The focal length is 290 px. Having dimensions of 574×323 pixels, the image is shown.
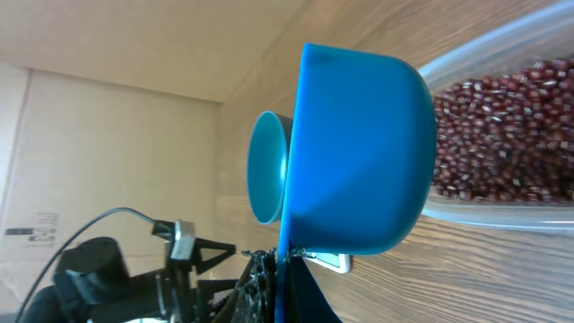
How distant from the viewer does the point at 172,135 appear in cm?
122.5

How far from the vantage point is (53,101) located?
42.68 inches

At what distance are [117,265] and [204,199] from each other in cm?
89.6

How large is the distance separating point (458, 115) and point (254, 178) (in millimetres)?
342

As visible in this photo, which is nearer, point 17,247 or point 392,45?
point 392,45

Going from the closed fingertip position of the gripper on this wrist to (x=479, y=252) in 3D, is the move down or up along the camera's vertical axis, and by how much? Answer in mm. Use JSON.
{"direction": "down", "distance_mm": 44}

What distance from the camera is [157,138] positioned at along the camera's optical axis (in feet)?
3.937

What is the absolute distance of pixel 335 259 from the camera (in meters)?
0.401

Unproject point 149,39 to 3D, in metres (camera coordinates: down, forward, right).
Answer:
(-0.319, 0.761, -0.356)

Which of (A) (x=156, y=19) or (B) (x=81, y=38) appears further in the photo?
(B) (x=81, y=38)

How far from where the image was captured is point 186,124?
4.109 ft

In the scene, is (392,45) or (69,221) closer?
(392,45)

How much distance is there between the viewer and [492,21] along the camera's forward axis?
0.810 feet

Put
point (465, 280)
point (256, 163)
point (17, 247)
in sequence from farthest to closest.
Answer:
1. point (17, 247)
2. point (256, 163)
3. point (465, 280)

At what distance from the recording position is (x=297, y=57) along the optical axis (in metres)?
0.592

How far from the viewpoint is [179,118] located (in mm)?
1245

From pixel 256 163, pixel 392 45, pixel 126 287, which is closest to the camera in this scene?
pixel 392 45

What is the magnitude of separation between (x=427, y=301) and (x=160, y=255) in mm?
1079

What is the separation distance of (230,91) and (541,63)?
1016 millimetres

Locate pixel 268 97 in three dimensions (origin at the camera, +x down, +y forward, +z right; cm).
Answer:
(-15.7, 73.0, -4.0)

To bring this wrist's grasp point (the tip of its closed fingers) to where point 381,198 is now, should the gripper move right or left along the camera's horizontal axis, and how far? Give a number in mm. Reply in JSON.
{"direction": "right", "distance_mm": 31}

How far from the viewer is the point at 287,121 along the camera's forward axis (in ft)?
1.292

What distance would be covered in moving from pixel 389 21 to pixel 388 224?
0.340 metres

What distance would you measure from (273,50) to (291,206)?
692 mm

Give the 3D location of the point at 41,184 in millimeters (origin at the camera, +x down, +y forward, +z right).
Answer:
(88, 1044, -880)

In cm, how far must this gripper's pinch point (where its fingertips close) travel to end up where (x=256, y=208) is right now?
38.1

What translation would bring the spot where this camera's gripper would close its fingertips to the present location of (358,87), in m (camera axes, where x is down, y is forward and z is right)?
(-0.059, 0.001, 0.024)
